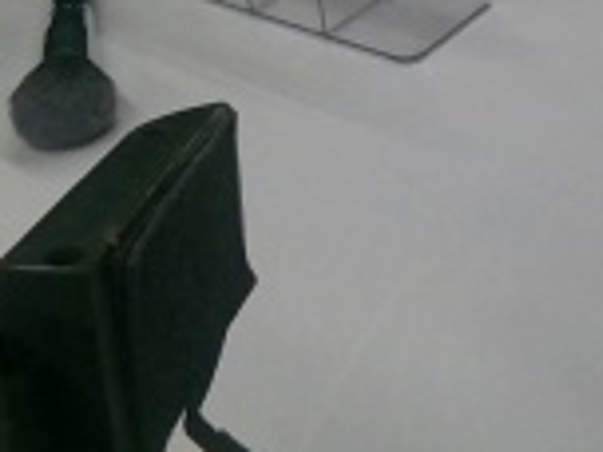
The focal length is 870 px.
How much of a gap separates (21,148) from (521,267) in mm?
179

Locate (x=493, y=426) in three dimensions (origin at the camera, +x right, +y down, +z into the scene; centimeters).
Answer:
(4.4, 4.6, 19.7)

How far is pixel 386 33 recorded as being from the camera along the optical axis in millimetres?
313

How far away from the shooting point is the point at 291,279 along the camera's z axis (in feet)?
0.802

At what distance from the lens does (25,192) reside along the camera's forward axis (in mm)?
296

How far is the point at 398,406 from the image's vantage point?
20.7 centimetres

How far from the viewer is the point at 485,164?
10.48 inches

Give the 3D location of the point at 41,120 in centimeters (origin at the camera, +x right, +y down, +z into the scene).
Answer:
(-8.4, -3.6, 30.3)

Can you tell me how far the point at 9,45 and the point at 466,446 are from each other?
26.8 centimetres

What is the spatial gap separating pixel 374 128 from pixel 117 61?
0.118 m

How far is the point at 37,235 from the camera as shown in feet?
0.252

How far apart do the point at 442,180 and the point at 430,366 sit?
7.2cm

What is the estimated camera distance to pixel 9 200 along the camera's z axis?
0.293 meters

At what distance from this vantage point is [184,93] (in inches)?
12.86

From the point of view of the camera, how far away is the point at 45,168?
304 mm

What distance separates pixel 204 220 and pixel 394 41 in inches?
9.24

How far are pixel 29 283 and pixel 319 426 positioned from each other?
144 millimetres

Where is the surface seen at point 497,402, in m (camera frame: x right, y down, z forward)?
(0.046, 0.041, 0.202)
